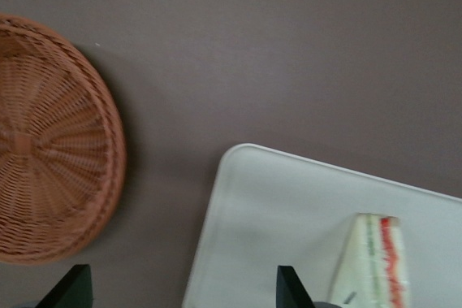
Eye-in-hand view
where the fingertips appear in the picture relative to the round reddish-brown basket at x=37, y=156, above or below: below
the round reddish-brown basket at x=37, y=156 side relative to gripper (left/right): left
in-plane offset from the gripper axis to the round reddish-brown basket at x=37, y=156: left: 0.21 m / up: 0.03 m
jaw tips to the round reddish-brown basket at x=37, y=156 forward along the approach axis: 0.25 m
